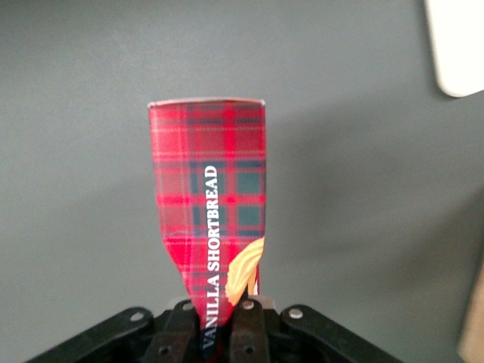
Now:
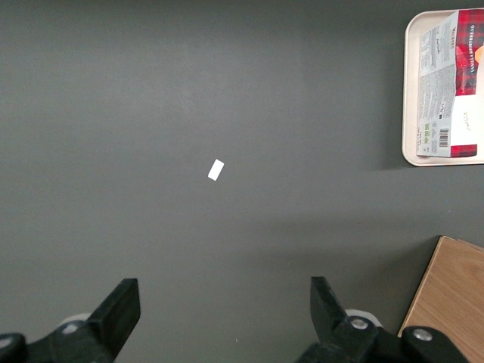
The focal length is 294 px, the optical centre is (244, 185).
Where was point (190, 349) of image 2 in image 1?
out of view
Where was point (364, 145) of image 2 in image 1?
[387, 91]
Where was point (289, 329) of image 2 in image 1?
[350, 321]
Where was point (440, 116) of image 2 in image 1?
out of view
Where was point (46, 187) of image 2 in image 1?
[28, 261]
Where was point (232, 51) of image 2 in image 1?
[181, 22]
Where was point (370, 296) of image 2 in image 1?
[434, 262]
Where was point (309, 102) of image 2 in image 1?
[303, 58]
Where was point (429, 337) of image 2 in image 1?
on the gripper
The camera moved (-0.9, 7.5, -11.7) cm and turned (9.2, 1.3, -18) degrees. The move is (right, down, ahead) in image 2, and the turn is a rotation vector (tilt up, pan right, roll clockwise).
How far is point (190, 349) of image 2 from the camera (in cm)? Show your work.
In image 1: out of view, so can't triangulate
Depth ≈ 60.9 cm
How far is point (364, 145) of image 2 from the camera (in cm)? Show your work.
In image 1: (387, 91)
Lens distortion: small
Without the rotation = (387, 91) rotated by (-9.2, -1.3, 18) degrees = (389, 186)
Disparity in y = 186 - 145 = 41 px
Pixels from centre = 186 - 185 = 1 px
Depth = (focal length · move down - pixels from centre · move ahead) / disparity = (294 · 7.5 - 1 · (-11.7)) / 41 = (2205 - (-11.7)) / 41 = 2216.7 / 41 = 54.1 cm
